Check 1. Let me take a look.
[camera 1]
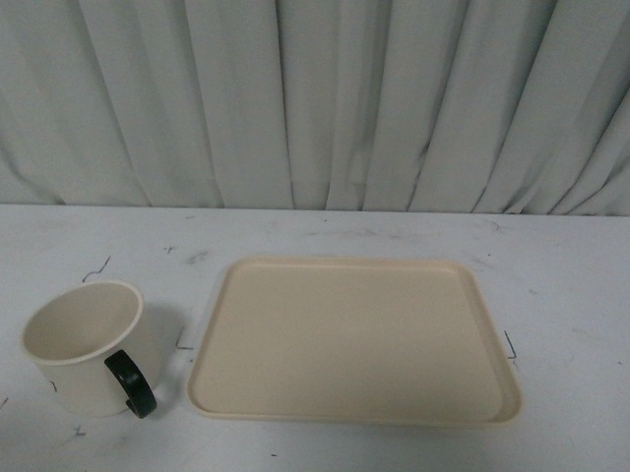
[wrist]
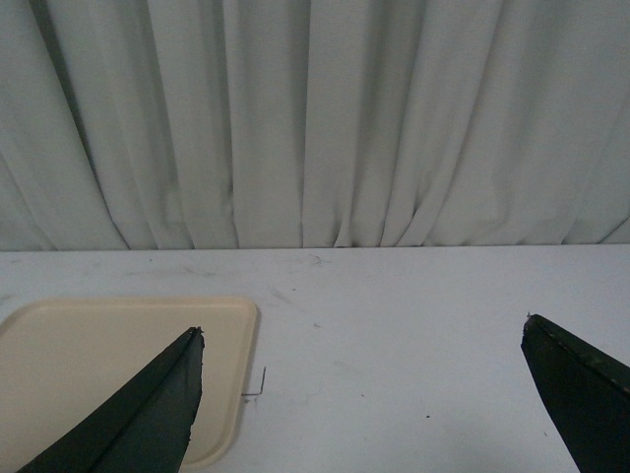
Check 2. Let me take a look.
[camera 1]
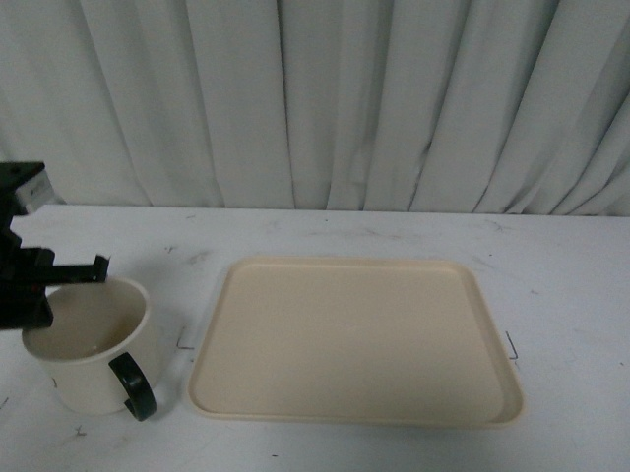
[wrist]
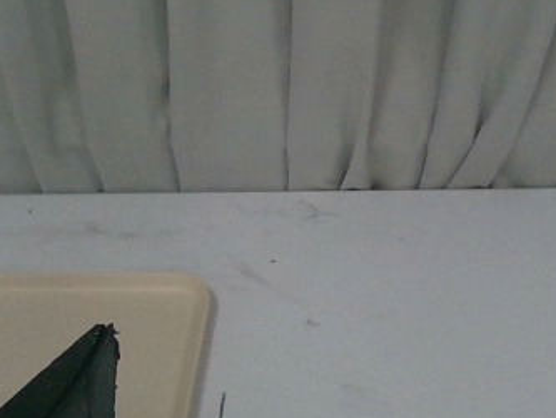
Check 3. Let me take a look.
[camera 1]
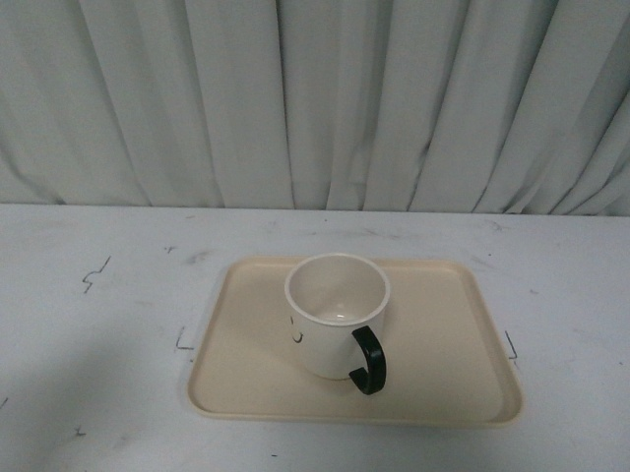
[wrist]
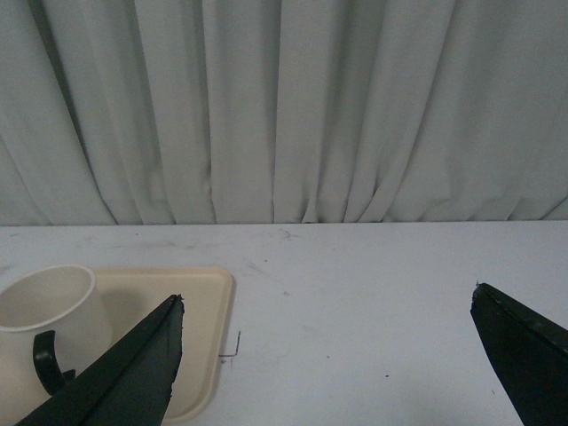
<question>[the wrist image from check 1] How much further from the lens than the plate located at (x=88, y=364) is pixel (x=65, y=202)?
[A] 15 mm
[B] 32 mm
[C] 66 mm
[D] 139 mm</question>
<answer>[D]</answer>
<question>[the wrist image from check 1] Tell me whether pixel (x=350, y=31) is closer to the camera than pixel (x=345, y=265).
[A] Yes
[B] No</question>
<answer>[A]</answer>
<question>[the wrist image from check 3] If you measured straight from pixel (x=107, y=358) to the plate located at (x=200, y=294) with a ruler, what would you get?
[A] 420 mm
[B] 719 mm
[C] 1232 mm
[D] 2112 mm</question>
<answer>[A]</answer>
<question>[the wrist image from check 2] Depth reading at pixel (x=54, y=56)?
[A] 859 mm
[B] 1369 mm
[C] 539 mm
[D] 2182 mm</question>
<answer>[C]</answer>
